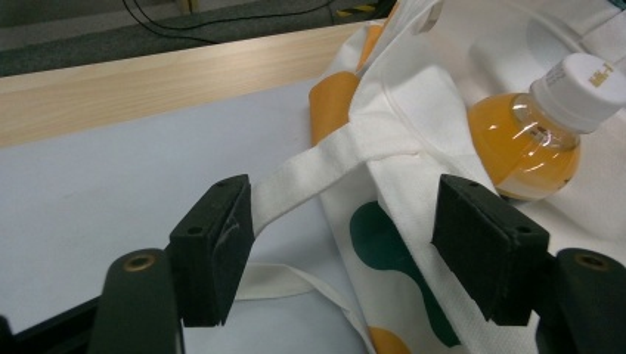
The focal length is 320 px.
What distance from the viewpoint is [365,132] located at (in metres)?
0.13

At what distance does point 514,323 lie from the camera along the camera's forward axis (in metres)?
0.07

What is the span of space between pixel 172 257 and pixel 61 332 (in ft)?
0.07

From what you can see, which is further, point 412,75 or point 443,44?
point 443,44

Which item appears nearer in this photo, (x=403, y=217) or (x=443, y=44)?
(x=403, y=217)

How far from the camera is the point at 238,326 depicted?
20.6cm

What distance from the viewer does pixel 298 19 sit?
1447 millimetres

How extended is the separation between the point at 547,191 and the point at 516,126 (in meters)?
0.04

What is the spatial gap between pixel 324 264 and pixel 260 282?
0.05 metres

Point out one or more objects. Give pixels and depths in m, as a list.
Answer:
- bottle (535,136): 0.148 m
- white strap (310,177): 0.117 m

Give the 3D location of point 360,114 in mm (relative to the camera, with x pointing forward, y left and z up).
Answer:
(141, -22, 27)

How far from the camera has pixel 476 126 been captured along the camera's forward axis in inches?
6.48

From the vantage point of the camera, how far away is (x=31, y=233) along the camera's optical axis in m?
0.21

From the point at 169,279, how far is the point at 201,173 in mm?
205

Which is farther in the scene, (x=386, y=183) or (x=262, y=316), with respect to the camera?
(x=262, y=316)

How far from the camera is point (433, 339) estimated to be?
19.1 cm

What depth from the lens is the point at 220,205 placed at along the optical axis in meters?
0.08

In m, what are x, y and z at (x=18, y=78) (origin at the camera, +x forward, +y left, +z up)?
(0.289, 0.267, 0.089)
